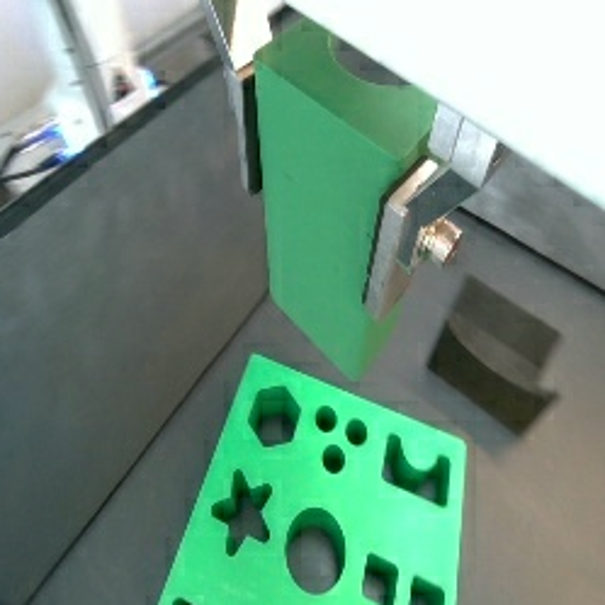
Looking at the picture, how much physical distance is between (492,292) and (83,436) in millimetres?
484

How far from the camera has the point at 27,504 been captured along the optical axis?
342 millimetres

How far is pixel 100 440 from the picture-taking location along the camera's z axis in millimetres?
382

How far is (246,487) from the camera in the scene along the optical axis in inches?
14.74

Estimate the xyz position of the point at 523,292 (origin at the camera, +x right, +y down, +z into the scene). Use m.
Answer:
(0.306, -0.010, 0.530)

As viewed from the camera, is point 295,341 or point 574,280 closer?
point 295,341

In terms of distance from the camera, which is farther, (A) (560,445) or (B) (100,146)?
(A) (560,445)

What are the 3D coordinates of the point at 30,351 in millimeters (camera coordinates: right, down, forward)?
(-255, 34, 347)

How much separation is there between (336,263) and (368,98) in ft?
0.184

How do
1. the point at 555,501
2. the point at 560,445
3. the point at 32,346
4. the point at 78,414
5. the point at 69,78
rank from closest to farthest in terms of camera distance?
the point at 32,346
the point at 78,414
the point at 555,501
the point at 560,445
the point at 69,78

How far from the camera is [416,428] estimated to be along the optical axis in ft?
1.250

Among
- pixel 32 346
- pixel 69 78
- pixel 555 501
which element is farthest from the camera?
pixel 69 78

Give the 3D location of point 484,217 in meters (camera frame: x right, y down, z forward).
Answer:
(0.276, -0.097, 0.581)

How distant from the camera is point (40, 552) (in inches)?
13.65

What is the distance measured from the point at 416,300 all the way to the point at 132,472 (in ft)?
1.263

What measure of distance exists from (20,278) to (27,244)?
25 mm

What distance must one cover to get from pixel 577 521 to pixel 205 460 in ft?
1.280

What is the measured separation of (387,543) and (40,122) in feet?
2.516

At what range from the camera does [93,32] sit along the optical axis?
479 millimetres

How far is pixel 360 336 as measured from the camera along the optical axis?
180 mm

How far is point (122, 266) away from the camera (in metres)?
0.399

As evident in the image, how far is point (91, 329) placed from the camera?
0.379 m

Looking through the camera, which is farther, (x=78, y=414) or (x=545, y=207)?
(x=545, y=207)
